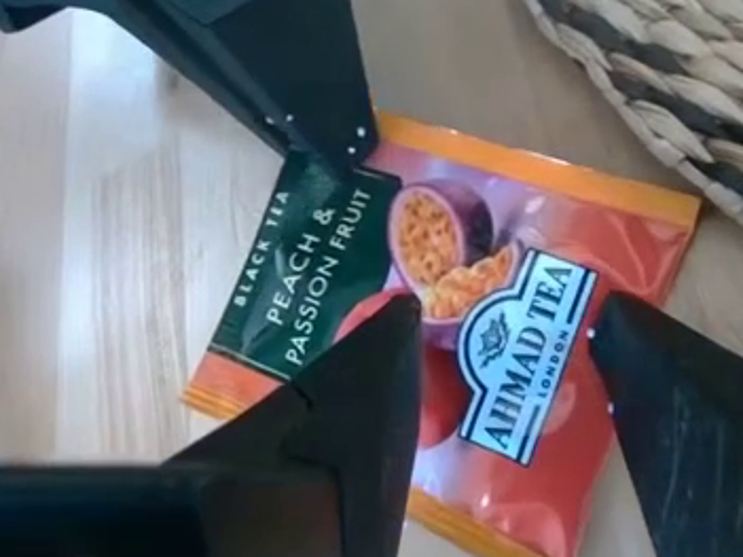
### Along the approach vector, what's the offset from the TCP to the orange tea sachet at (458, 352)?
8 mm

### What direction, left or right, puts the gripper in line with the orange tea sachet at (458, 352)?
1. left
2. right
1

